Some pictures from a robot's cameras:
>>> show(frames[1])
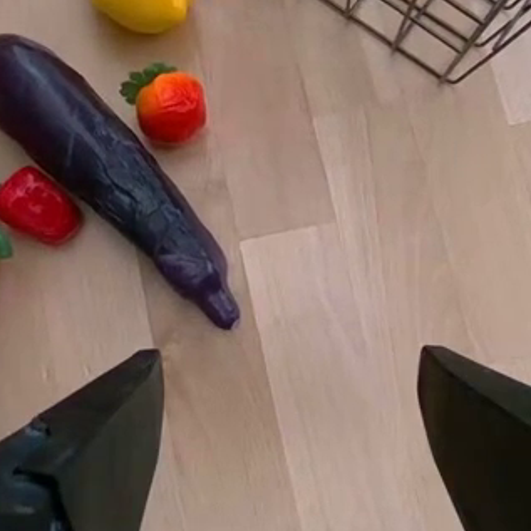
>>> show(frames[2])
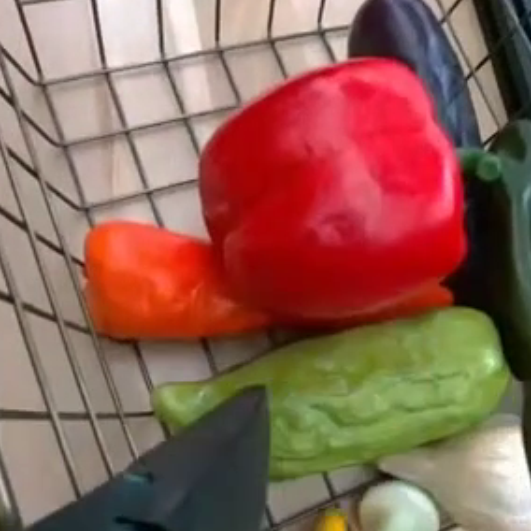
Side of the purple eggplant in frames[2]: right.
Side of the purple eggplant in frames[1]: left.
